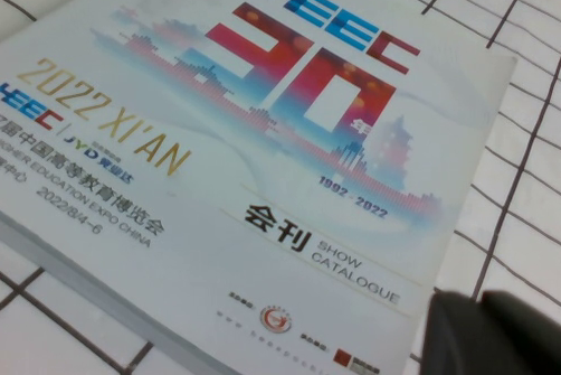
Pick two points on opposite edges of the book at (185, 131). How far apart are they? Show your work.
True span ≈ 21.3 cm
Edge pixels: (9, 38), (438, 264)
Apparent span = sqrt((438 - 9)^2 + (264 - 38)^2) = 485 px
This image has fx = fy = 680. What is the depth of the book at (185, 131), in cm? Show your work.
Distance from the camera = focal length * true span / apparent span = 680 * 21.3 / 485 = 29.9 cm
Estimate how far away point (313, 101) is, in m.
0.338
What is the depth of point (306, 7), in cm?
39.5
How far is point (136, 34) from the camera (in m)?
0.332
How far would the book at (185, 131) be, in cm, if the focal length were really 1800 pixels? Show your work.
Distance from the camera = focal length * true span / apparent span = 1800 * 21.3 / 485 = 79.1 cm
